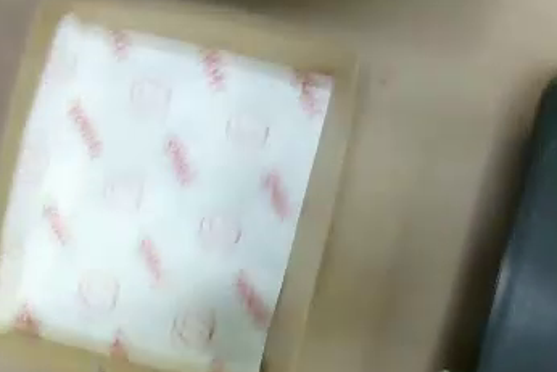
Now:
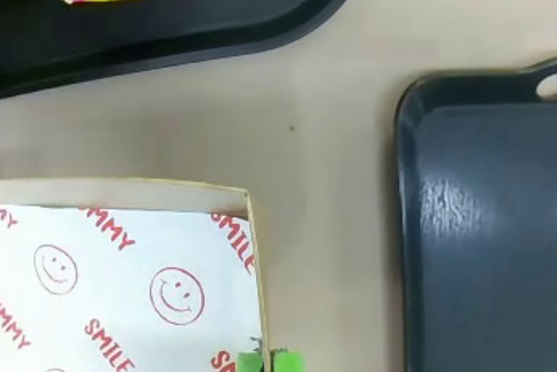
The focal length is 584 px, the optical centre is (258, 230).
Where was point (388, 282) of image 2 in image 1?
[445, 337]
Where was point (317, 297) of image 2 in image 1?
[343, 327]
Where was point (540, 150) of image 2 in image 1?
out of view
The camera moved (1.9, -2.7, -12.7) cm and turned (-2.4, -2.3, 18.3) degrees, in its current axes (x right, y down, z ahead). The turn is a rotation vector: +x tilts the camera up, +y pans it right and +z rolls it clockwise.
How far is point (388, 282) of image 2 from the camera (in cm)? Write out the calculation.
Same point in image 1: (445, 337)
Lens distortion: too large to triangulate
Estimated depth ≈ 37.8 cm
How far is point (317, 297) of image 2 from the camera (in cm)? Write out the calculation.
Same point in image 1: (343, 327)
Lens distortion: small
Without the rotation = (343, 327) rotated by (2.4, 2.3, -18.3) degrees = (389, 268)
Shift in x = 389 - 317 = 72 px
Pixels from centre = 389 - 258 = 131 px
Depth = (focal length * move right - pixels from centre * move ahead) / shift = (584 * 1.9 - 131 * (-12.7)) / 72 = (1109.6 - (-1663.7)) / 72 = 2773.3 / 72 = 38.5 cm
